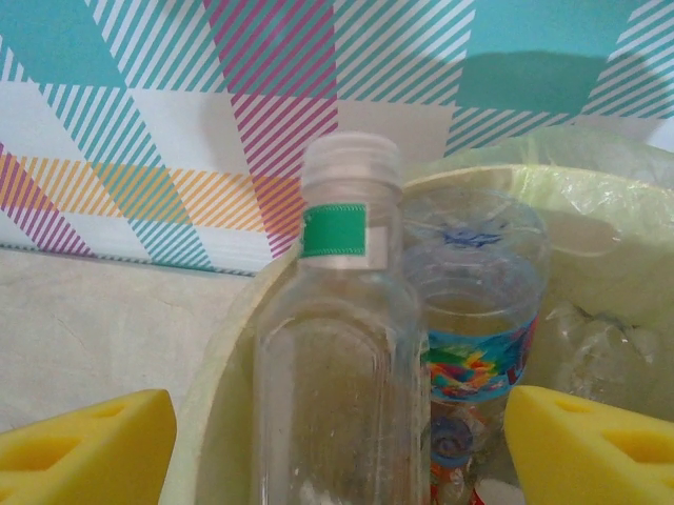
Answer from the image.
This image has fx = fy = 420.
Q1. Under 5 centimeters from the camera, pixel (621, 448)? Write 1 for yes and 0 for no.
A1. 0

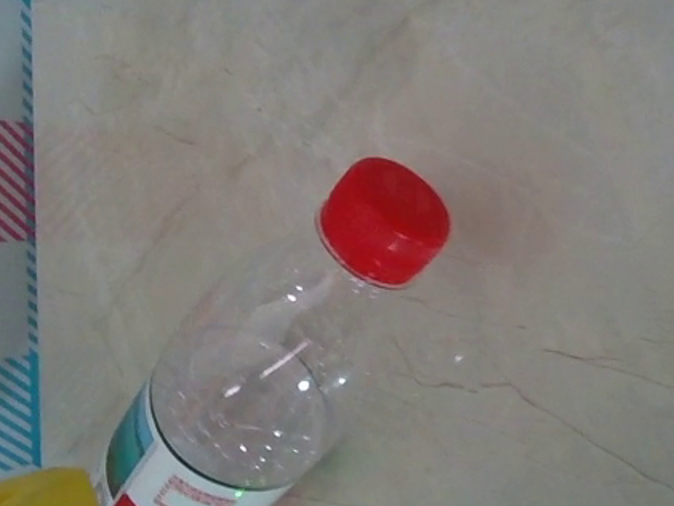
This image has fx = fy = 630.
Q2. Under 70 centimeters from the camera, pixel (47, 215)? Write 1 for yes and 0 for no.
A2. 1

